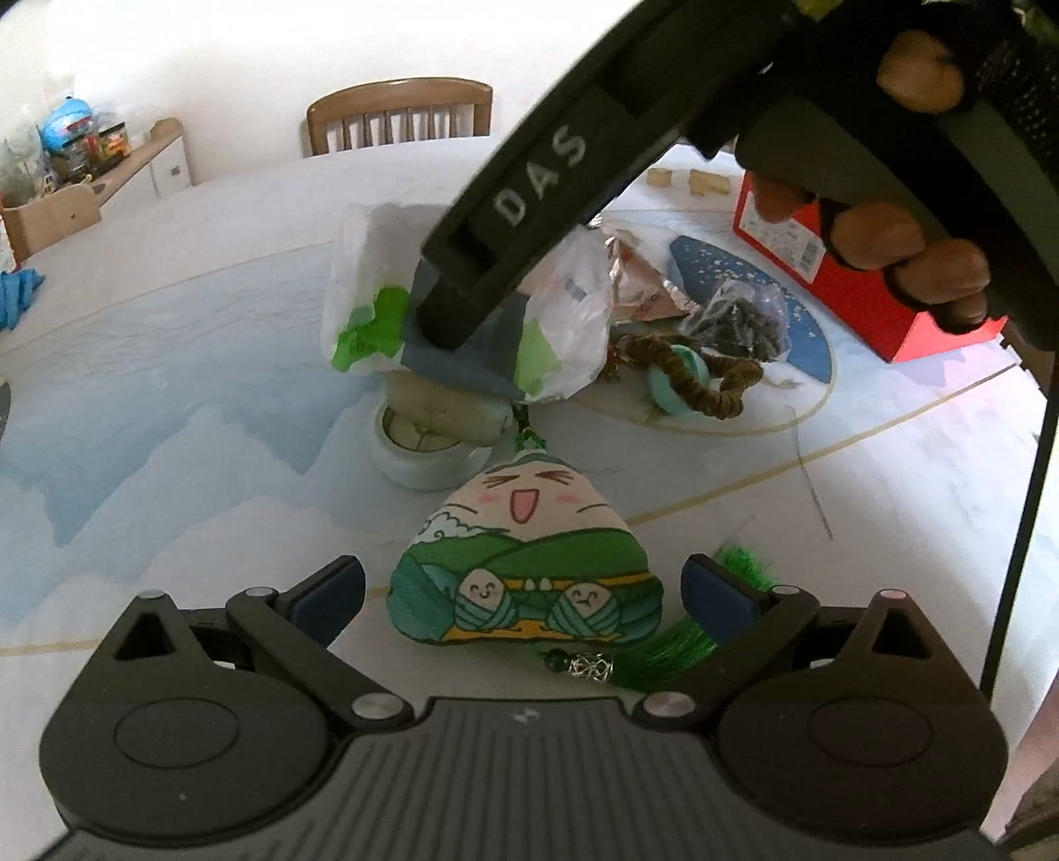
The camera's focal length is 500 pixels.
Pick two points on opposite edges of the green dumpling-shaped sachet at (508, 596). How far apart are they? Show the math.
Physical span ~ 6.2 cm
Opposite edges: (444, 644), (618, 515)
Span in pixels = sqrt((618 - 444)**2 + (644 - 515)**2) = 217 px
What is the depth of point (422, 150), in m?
0.536
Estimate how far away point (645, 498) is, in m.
0.204
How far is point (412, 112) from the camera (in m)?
1.024
